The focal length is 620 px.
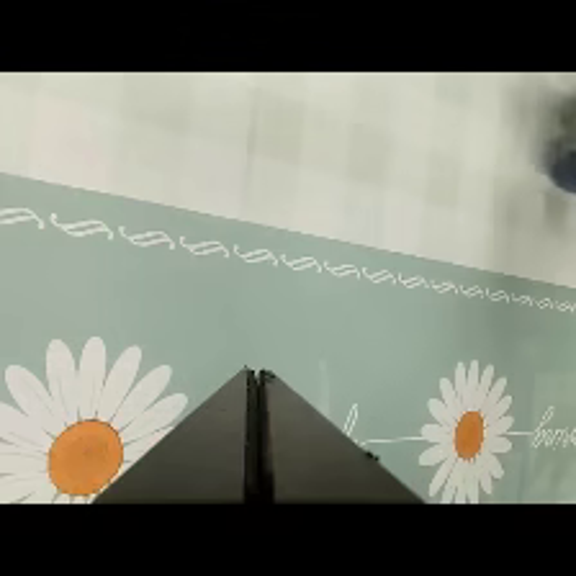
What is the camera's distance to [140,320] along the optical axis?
0.319 m

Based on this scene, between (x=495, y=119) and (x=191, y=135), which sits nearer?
(x=191, y=135)

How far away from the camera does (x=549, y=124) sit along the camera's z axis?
530 mm

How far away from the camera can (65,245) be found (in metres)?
0.295

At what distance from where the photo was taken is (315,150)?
0.382 m

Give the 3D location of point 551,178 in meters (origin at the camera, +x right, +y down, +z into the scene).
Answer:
(0.246, -0.104, 0.536)

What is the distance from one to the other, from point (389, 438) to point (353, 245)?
0.458ft

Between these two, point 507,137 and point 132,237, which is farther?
point 507,137

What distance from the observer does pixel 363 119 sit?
405 mm

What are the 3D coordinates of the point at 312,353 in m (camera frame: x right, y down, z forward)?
(0.028, 0.035, 0.390)

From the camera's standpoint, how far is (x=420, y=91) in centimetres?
43.4

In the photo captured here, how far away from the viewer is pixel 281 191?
0.368 meters

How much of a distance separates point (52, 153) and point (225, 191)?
0.314 ft

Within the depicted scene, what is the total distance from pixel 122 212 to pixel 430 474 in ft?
0.995

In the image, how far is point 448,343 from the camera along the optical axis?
46.7 centimetres

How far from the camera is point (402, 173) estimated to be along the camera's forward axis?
0.429 meters

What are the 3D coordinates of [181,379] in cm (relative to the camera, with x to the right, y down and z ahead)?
(-4.7, 4.4, 33.5)

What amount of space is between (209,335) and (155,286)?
0.141ft

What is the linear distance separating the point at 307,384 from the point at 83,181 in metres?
0.182
